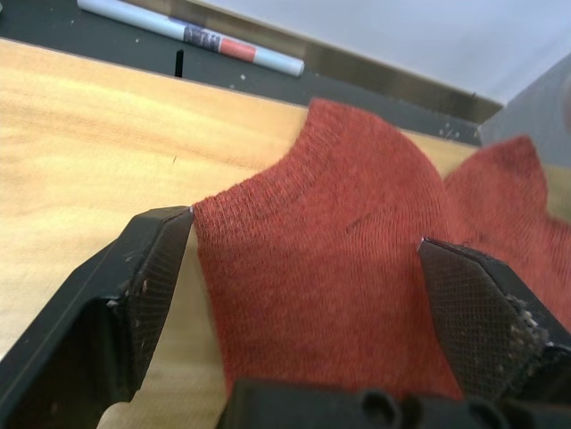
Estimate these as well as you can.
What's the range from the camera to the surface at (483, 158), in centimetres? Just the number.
14.7
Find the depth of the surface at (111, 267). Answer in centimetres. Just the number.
6.6
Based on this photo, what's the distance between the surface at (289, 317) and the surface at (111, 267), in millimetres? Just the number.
51
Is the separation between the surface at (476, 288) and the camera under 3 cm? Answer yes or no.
no
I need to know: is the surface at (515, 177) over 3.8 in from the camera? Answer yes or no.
yes
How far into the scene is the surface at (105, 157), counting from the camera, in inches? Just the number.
4.4
